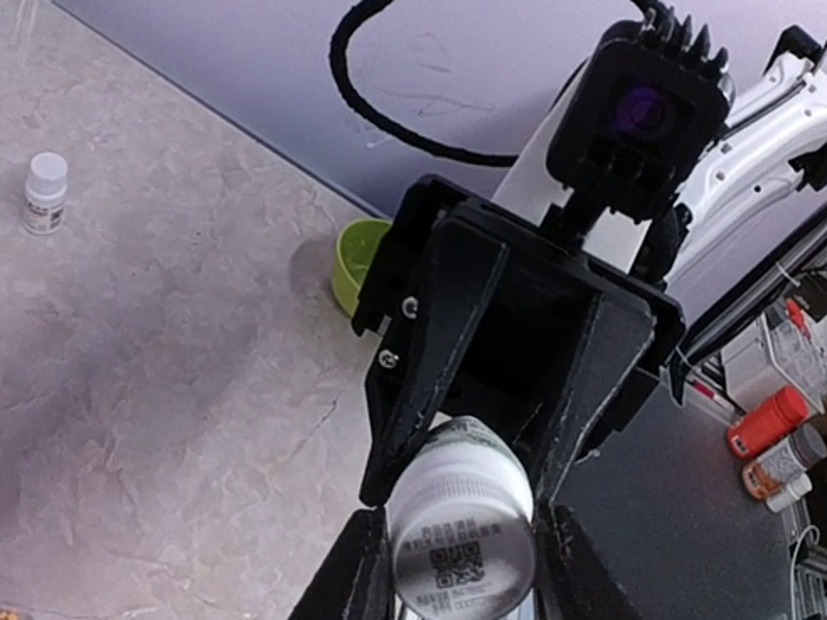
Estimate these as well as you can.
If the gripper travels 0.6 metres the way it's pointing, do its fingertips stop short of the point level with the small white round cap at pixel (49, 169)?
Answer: Nope.
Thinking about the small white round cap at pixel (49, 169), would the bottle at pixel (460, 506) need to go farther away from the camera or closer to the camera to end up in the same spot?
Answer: Farther.
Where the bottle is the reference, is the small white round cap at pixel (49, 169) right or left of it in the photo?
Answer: Left.
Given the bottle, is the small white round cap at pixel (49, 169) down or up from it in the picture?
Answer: Up.
